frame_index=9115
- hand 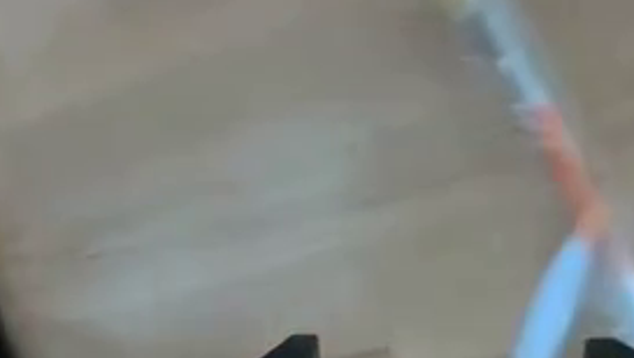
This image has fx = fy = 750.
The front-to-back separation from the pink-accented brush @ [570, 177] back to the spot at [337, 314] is 4.2 centimetres.
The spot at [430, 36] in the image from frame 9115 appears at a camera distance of 24.4 centimetres.
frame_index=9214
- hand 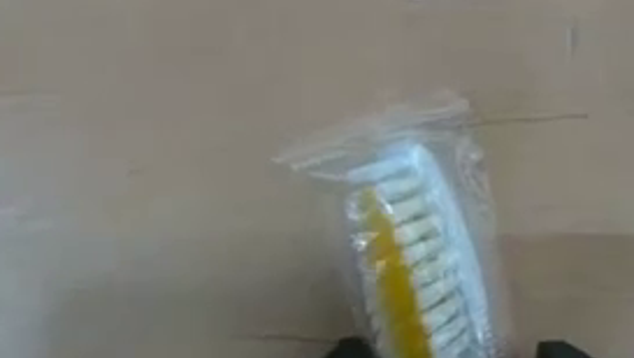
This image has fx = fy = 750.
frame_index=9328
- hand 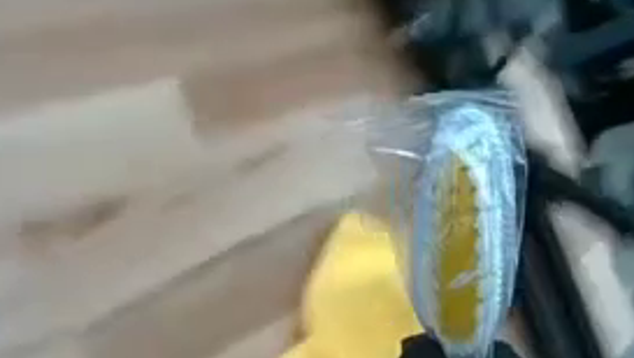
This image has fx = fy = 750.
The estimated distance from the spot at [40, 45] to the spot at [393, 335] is 22.3 centimetres.
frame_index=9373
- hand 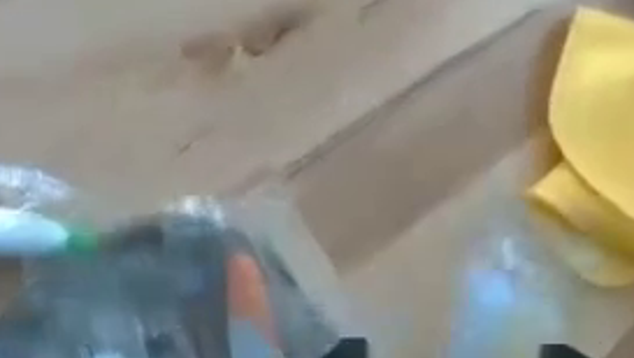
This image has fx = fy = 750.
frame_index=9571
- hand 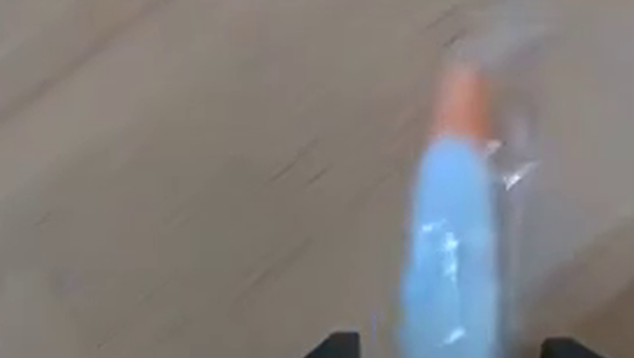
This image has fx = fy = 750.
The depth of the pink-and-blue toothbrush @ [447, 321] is 11.2 centimetres.
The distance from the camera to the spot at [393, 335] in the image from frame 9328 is 40.3 centimetres.
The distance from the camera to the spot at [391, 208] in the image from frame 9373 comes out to 26.2 centimetres.
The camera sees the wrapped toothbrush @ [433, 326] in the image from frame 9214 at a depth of 8.8 centimetres.
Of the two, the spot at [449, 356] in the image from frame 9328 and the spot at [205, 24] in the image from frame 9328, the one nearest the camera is the spot at [449, 356] in the image from frame 9328.
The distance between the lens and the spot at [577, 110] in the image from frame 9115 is 23.3 centimetres.
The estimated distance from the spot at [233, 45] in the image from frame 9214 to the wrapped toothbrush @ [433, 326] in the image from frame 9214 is 4.5 centimetres.
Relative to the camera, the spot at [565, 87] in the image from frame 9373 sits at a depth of 30.8 centimetres.
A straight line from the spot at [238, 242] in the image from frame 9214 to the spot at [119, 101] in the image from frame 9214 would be 2.4 centimetres long.
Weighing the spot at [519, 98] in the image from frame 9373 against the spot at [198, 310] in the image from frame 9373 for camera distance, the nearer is the spot at [198, 310] in the image from frame 9373.
